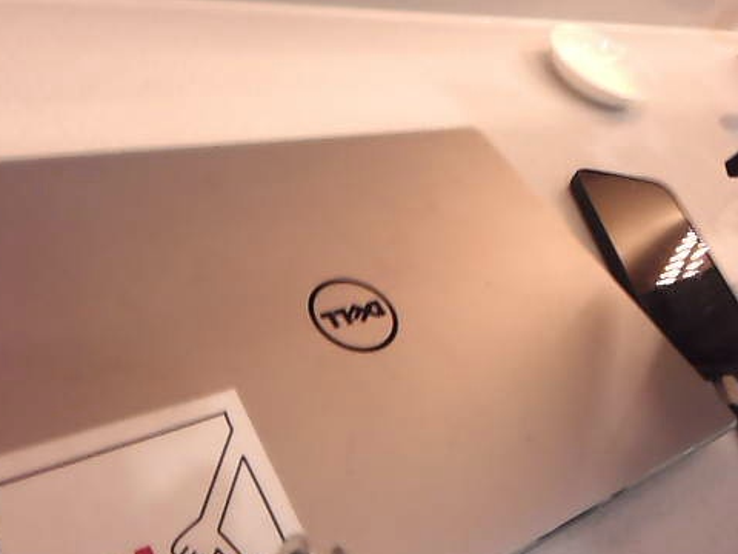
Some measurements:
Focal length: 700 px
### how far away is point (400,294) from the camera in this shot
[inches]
approx. 12.3 inches

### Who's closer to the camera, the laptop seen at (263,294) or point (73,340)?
point (73,340)

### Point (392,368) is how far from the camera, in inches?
approx. 11.1 inches

